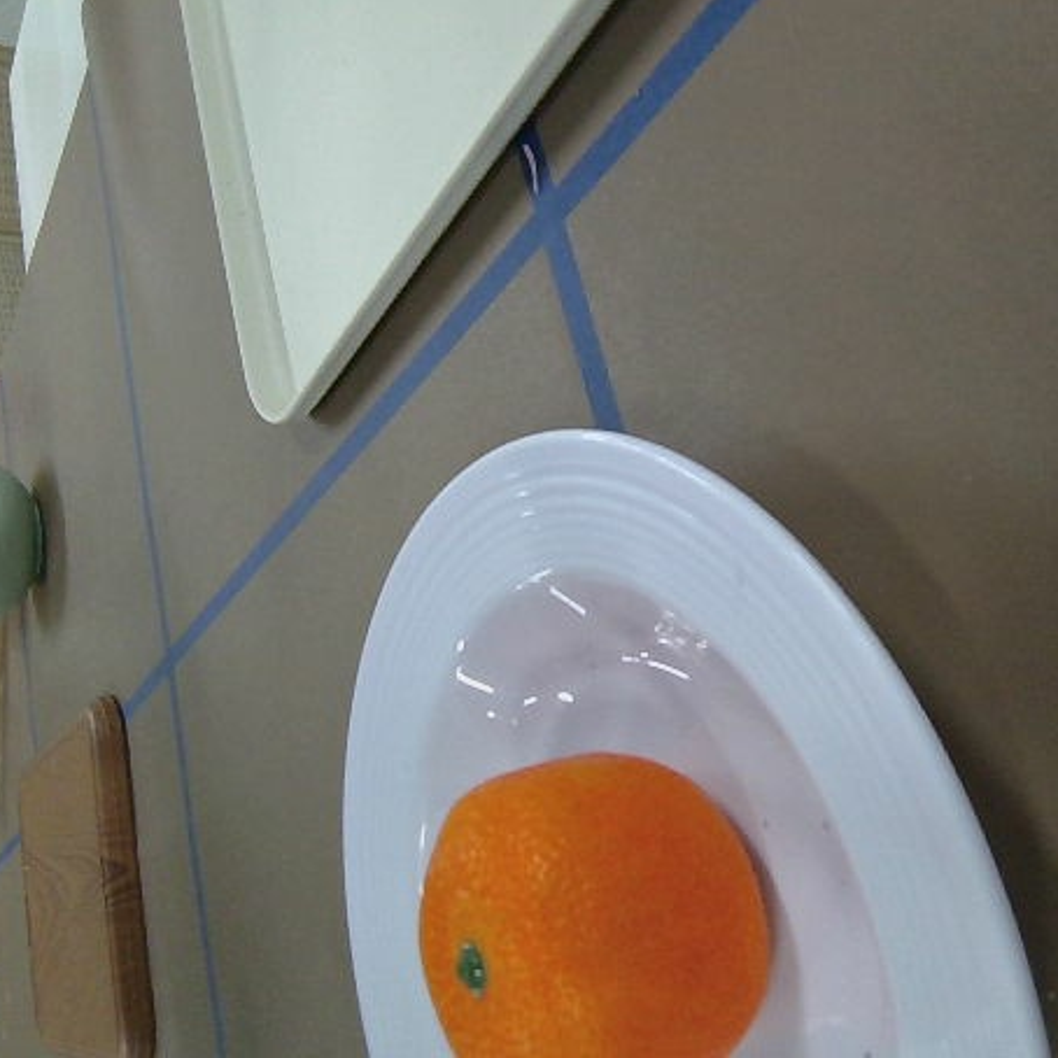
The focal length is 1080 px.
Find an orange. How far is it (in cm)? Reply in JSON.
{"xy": [595, 924], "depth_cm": 19.1}
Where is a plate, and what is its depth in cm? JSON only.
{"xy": [590, 593], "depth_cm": 23.4}
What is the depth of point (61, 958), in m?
0.750
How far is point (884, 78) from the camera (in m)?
0.202
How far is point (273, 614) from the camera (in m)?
0.456
